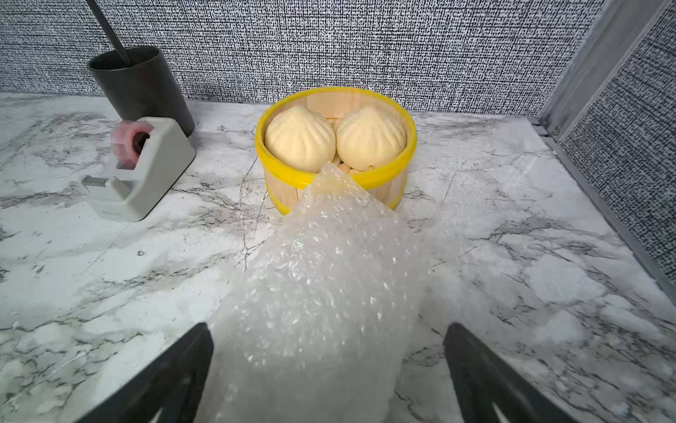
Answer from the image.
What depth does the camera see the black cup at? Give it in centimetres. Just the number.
28.0
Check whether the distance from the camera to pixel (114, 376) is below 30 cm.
yes
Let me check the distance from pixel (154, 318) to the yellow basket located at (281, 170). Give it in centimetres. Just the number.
14.8
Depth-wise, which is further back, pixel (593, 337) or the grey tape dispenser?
grey tape dispenser
